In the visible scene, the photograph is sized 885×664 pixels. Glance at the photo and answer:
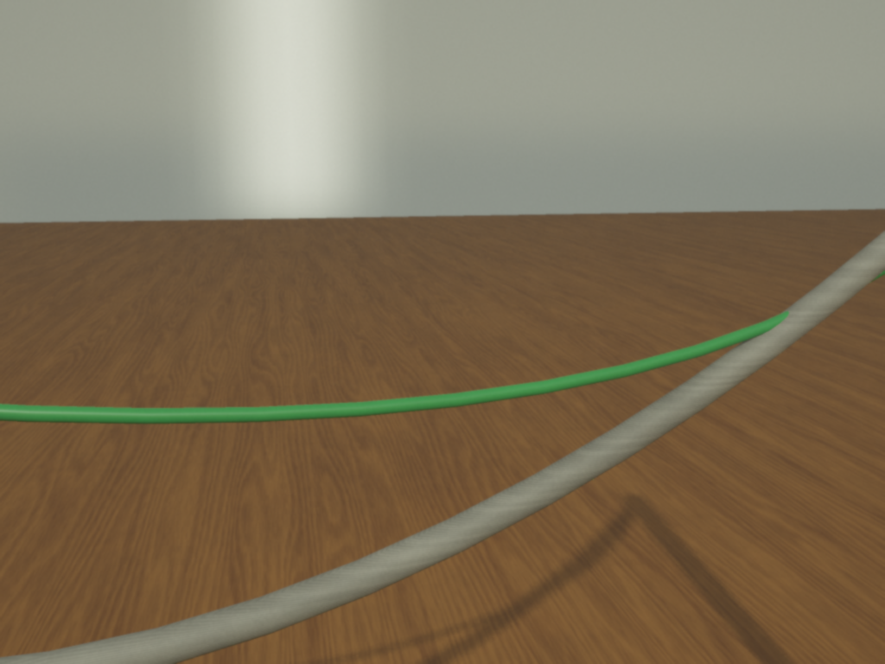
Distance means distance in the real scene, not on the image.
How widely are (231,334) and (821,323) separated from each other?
98.5 cm

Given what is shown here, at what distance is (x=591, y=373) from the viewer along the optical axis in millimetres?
256

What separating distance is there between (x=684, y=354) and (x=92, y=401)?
1001 millimetres

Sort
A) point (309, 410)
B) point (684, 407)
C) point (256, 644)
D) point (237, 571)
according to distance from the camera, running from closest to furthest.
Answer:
point (309, 410) < point (684, 407) < point (256, 644) < point (237, 571)

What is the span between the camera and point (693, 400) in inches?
10.51

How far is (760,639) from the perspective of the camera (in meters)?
0.58

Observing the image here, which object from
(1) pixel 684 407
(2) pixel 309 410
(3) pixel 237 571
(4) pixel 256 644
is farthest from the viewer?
(3) pixel 237 571

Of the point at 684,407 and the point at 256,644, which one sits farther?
the point at 256,644

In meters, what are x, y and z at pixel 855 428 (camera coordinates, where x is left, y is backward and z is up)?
(-0.438, -1.021, -0.102)

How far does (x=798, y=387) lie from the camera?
1194 mm

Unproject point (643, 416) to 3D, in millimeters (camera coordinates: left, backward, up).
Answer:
(-55, -265, -23)

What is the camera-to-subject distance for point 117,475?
0.88m

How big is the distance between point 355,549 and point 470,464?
0.21 metres

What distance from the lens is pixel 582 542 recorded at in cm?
72.8

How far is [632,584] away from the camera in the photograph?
25.86 inches

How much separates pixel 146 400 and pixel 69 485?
0.29 m

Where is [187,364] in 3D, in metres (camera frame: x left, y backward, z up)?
(0.355, -1.336, -0.045)

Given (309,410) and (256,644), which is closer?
(309,410)

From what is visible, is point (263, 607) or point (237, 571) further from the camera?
point (237, 571)

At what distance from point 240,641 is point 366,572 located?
3.3 cm

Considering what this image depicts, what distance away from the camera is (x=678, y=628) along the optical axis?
59.7 centimetres

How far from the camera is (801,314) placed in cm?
27.8
